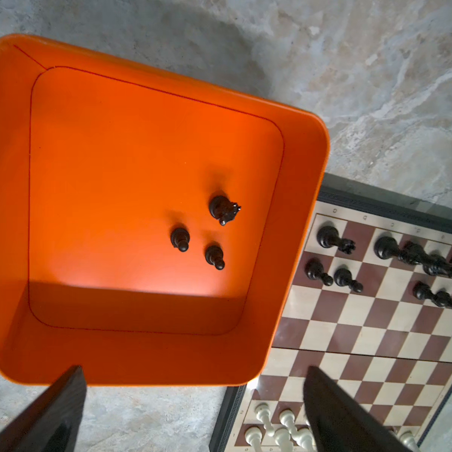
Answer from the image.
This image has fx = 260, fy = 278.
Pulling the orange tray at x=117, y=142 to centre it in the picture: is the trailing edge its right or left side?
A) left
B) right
A)
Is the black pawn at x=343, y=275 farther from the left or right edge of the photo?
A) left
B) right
A)
